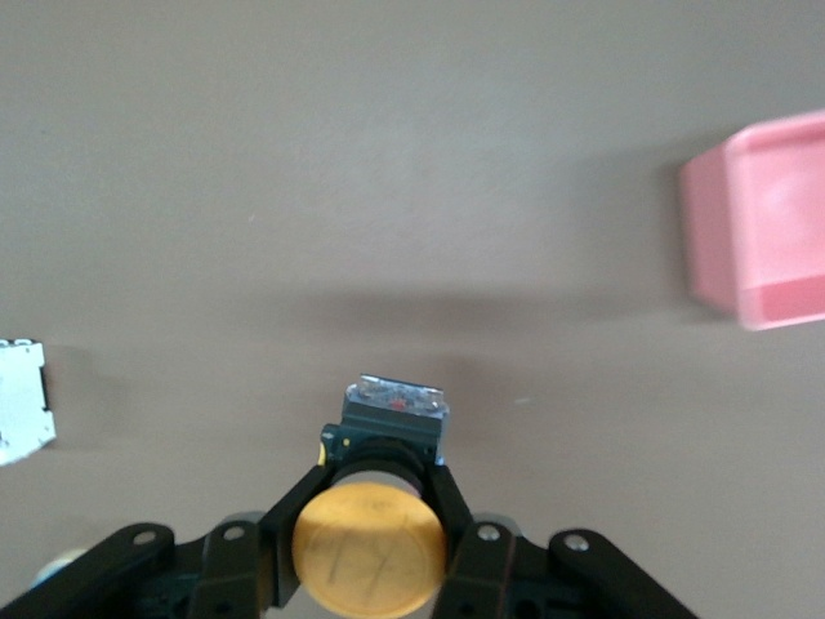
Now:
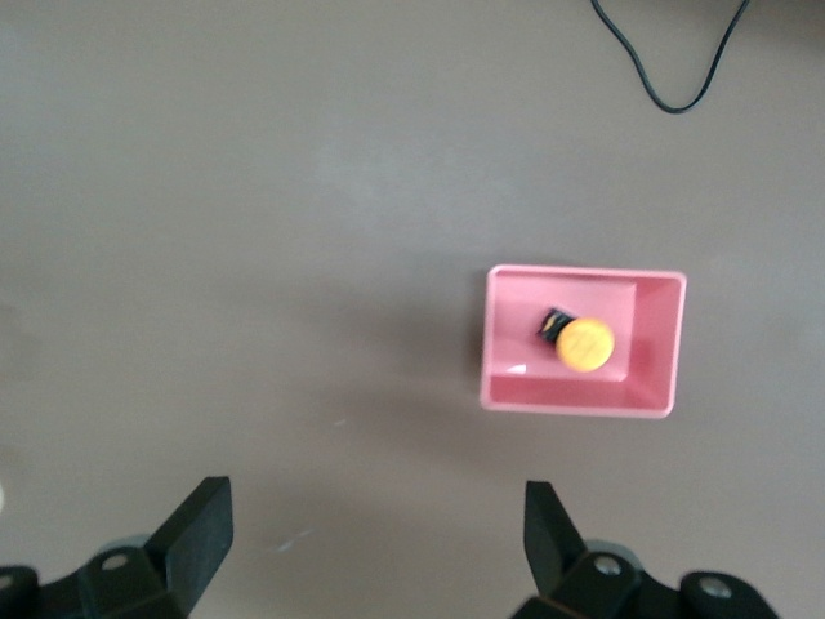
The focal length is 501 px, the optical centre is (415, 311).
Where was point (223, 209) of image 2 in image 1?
[321, 161]
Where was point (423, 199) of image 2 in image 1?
[580, 84]
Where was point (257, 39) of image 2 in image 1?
out of view
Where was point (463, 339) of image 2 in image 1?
[666, 257]
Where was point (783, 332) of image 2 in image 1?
out of view
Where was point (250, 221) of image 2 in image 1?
[360, 167]
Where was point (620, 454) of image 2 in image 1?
out of view
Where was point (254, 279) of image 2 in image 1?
[380, 242]
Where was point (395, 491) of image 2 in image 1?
[612, 471]
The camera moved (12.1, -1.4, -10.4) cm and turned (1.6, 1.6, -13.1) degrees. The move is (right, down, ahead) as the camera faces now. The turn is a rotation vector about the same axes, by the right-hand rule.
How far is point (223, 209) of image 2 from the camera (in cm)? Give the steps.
Match in image 1: (321, 161)
Lens distortion: small
Corrected for the turn = (321, 161) rotated by (-1.6, -1.6, 13.1) degrees = (342, 156)
Shift in x = 342 - 223 = 119 px
Pixels from centre = 342 - 415 = -73 px
Depth = (focal length * move right - pixels from centre * move ahead) / shift = (501 * 12.1 - (-73) * (-10.4)) / 119 = (6062.1 - 759.2) / 119 = 5302.9 / 119 = 44.6 cm
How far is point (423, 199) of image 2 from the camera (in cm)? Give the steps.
Match in image 1: (580, 84)
Lens distortion: small
Corrected for the turn = (580, 84) rotated by (-1.6, -1.6, 13.1) degrees = (607, 143)
Shift in x = 607 - 423 = 184 px
Pixels from centre = 607 - 415 = 192 px
Depth = (focal length * move right - pixels from centre * move ahead) / shift = (501 * 12.1 - 192 * (-10.4)) / 184 = (6062.1 - (-1996.8)) / 184 = 8058.9 / 184 = 43.8 cm
